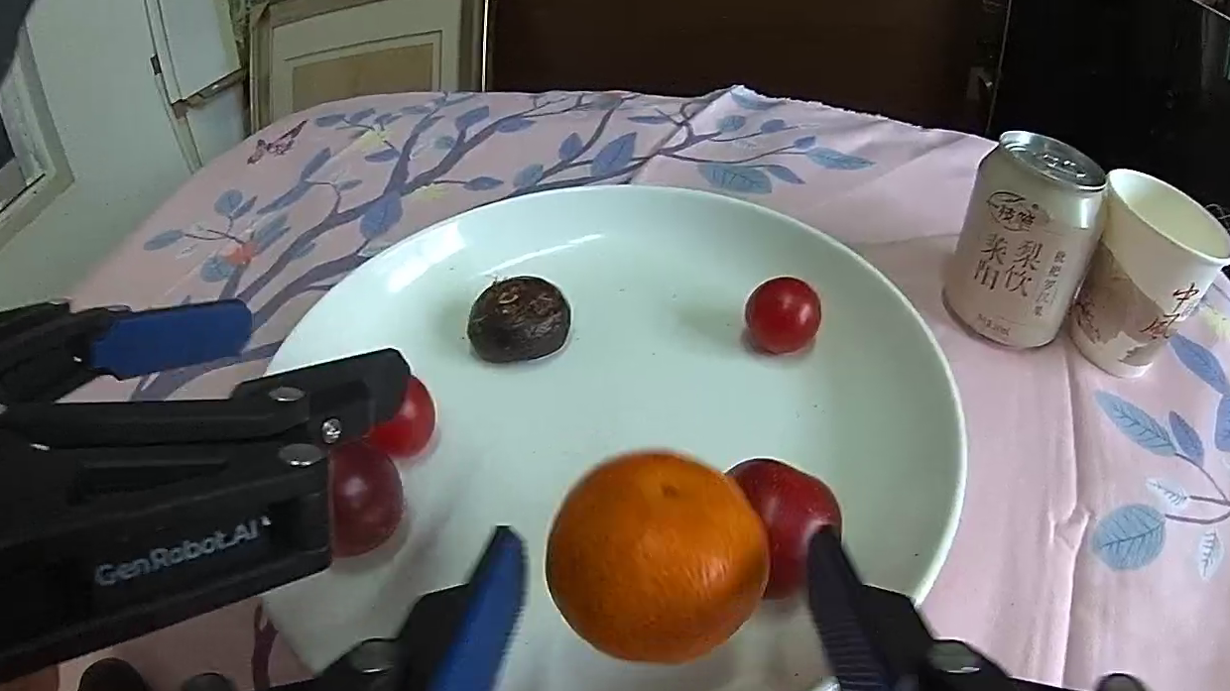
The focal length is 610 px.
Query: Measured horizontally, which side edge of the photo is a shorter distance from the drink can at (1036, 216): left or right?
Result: Right.
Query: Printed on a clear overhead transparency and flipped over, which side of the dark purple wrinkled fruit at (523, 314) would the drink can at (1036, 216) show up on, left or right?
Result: Left.
